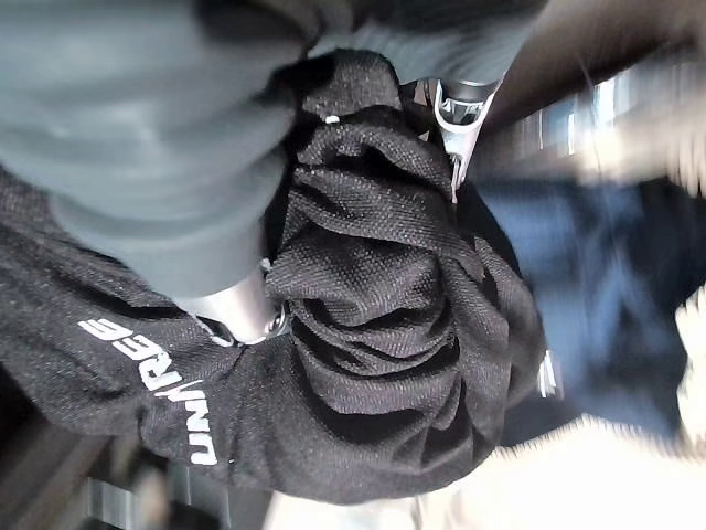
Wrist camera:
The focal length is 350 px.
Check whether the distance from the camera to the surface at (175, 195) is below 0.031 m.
no
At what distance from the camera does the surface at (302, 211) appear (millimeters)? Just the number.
74
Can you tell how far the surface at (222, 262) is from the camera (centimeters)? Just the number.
6.5
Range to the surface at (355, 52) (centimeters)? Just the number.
6.8
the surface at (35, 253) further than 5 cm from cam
yes
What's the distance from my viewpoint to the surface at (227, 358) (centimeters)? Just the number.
11.9
